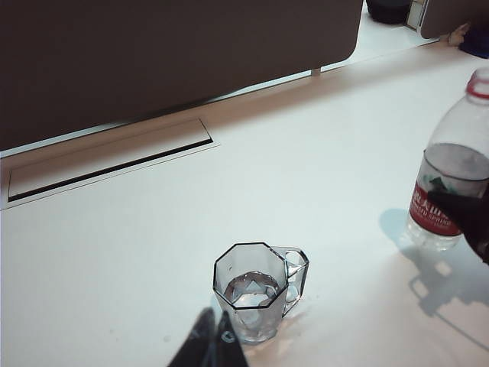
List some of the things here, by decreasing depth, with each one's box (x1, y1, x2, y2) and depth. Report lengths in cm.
- dark desk divider panel: [0, 0, 362, 150]; 60.8 cm
- clear glass mug: [213, 242, 309, 344]; 43.7 cm

